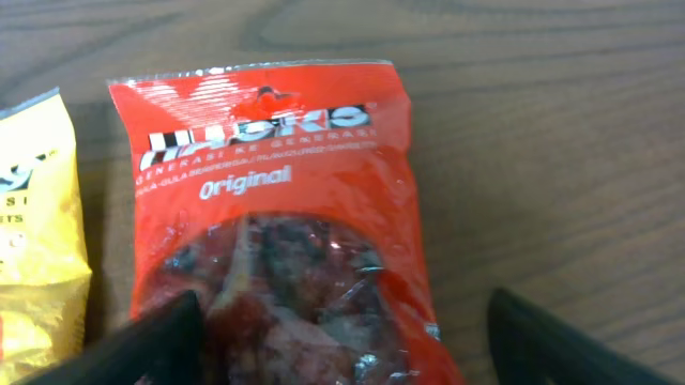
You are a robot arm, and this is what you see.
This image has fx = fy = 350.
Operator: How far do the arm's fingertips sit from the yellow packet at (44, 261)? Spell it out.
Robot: Ten centimetres.
